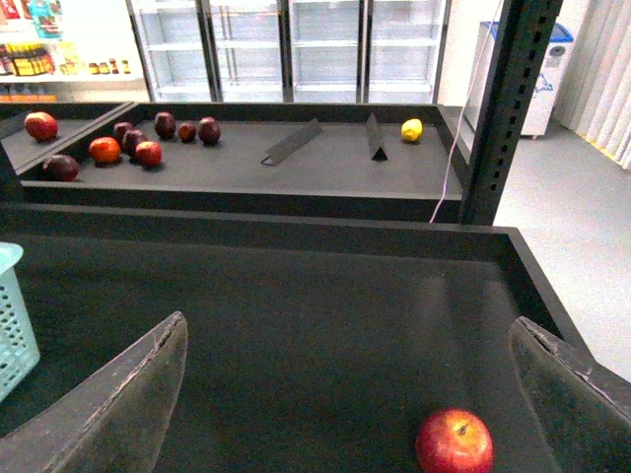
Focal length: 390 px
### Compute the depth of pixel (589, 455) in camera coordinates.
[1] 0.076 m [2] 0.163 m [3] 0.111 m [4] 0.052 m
1

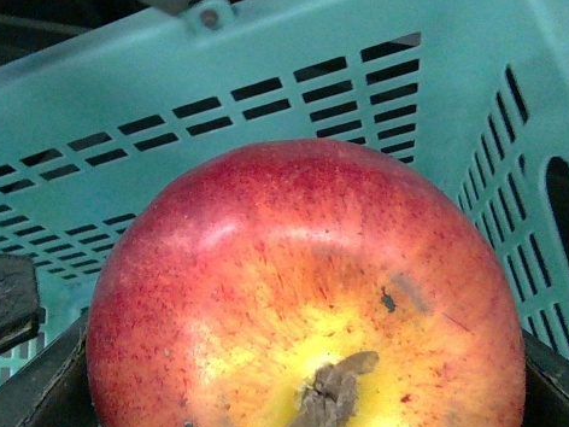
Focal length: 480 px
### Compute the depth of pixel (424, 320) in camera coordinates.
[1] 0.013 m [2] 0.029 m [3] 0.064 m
3

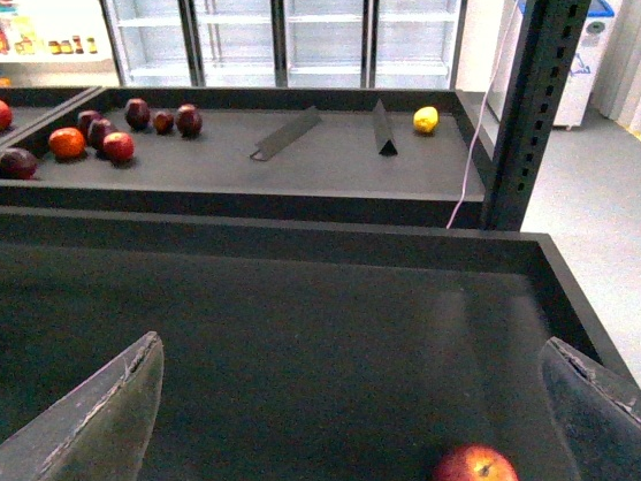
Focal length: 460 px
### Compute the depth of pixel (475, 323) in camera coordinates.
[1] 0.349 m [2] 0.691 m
2

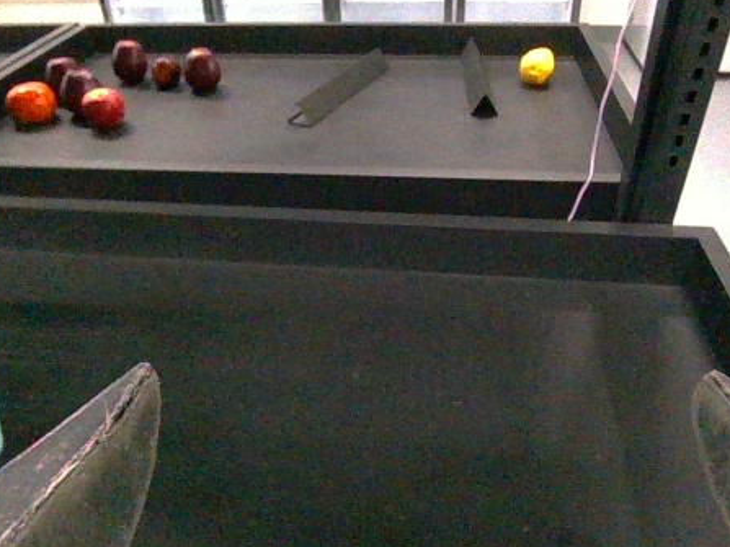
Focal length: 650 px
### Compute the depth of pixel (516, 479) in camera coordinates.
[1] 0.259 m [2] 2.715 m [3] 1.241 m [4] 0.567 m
4

